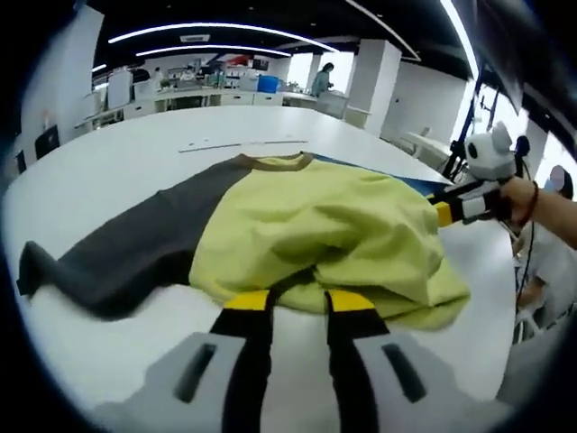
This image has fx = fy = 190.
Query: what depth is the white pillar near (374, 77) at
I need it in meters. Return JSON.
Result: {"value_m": 3.143}
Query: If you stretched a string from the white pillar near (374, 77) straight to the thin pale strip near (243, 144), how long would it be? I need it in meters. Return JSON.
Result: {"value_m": 4.367}
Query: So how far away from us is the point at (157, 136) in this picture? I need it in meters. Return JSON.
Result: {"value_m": 0.354}
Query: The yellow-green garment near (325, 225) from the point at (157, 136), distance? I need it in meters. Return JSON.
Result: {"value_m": 0.476}
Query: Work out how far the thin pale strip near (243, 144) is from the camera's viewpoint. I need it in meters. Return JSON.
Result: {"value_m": 0.355}
